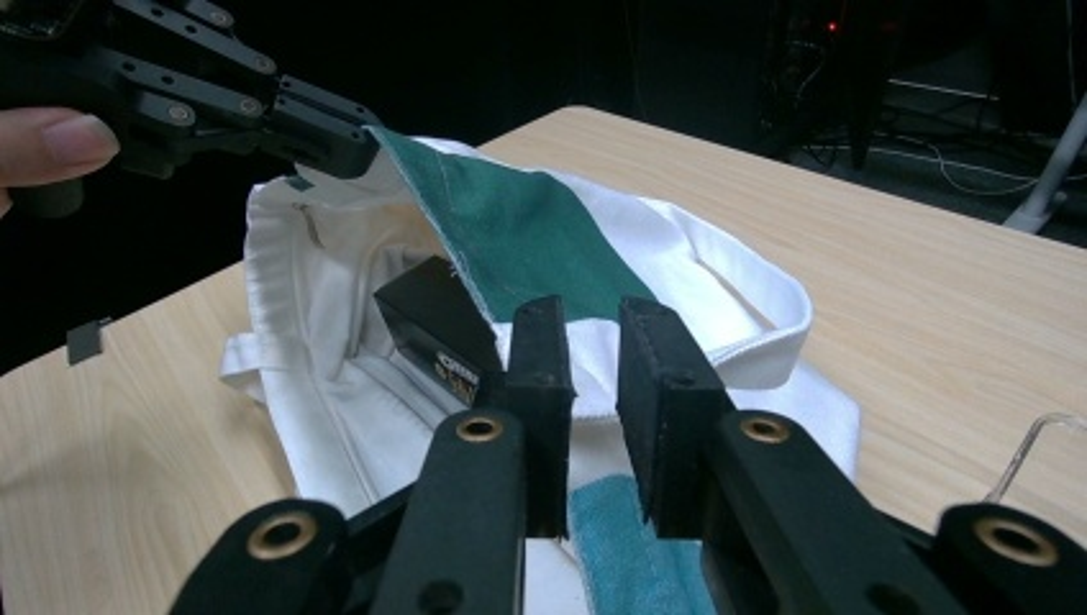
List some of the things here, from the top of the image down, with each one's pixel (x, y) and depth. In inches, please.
small black box: [426, 311], 12.3 in
black tape piece: [83, 342], 16.2 in

